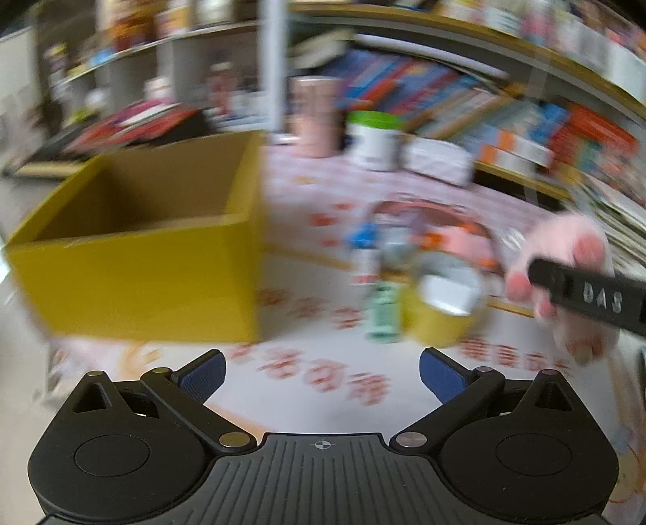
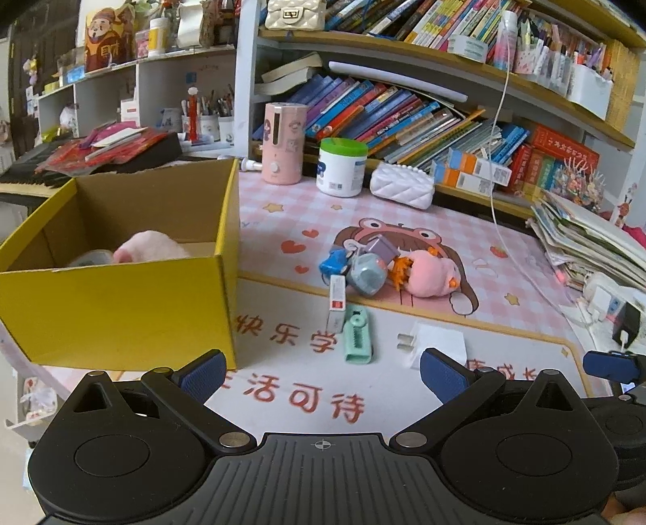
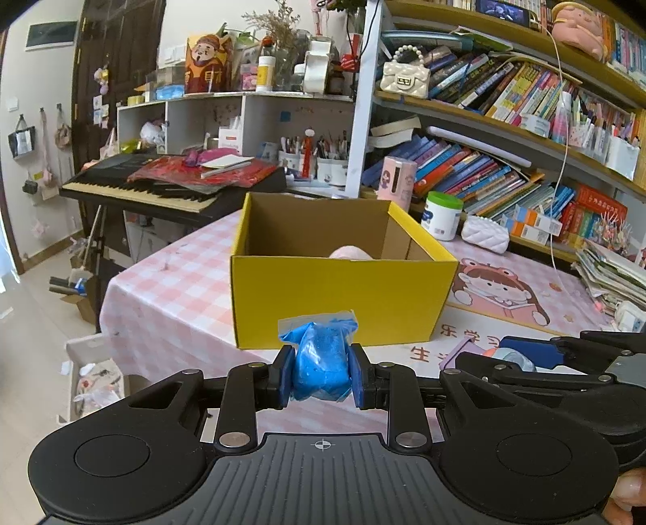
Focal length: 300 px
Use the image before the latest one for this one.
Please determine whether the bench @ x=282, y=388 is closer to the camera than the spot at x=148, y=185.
yep
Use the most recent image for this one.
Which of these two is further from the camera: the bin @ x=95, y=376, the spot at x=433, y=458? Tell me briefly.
The bin @ x=95, y=376 is farther.
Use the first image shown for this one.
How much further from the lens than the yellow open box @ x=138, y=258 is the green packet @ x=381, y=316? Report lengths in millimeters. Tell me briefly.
I'd say 89 mm.
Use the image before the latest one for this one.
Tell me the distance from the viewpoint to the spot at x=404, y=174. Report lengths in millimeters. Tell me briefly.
About 559 mm.
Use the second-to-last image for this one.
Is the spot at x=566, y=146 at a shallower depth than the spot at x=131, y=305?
nope
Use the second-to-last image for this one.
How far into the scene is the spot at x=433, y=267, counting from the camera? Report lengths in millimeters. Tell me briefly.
About 330 mm.
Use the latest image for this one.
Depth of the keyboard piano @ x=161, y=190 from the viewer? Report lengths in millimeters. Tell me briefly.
Estimated at 711 mm.
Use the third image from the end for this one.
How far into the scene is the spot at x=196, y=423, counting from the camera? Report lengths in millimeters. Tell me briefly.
It's 64 mm away.
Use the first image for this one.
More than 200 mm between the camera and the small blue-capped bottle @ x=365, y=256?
yep
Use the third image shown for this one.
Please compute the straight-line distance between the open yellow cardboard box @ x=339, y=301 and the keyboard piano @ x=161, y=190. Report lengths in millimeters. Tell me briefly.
668 mm or so.
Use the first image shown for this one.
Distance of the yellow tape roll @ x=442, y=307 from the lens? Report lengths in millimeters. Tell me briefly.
The camera is 249 mm from the yellow tape roll @ x=442, y=307.
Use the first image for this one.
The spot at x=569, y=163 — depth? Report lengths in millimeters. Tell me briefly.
The camera is 525 mm from the spot at x=569, y=163.
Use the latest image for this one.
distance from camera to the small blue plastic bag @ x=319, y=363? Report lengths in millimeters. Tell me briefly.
The depth is 127 mm.
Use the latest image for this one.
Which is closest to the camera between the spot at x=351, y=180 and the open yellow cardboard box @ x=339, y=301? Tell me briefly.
Pretty sure it's the open yellow cardboard box @ x=339, y=301.
